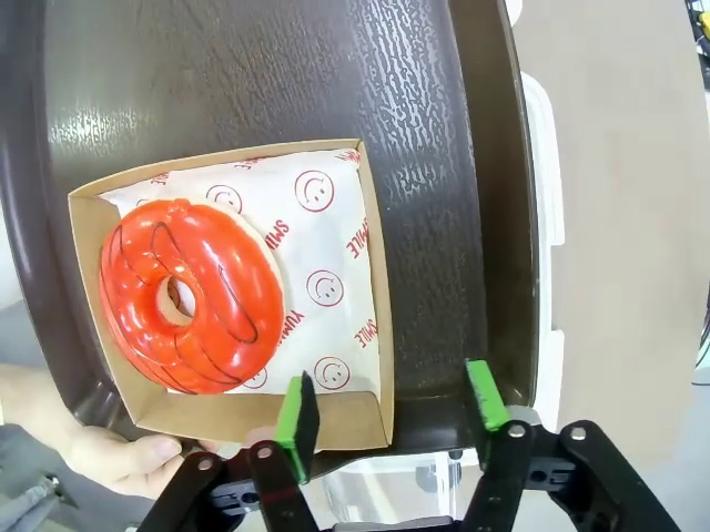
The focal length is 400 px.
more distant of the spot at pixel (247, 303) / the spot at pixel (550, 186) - The spot at pixel (550, 186)
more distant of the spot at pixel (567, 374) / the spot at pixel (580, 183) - The spot at pixel (567, 374)
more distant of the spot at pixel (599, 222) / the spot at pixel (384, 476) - The spot at pixel (384, 476)
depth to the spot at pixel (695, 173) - 0.35m
